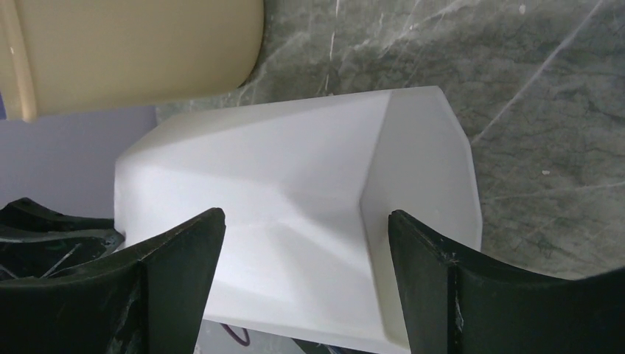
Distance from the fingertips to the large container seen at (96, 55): 25.5 cm.
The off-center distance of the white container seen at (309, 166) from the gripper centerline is 0.1 cm to the right.
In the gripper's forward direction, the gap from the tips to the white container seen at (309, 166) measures 2.7 cm.
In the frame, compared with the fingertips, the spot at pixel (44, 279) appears lower.
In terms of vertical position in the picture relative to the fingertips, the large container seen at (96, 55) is further up.
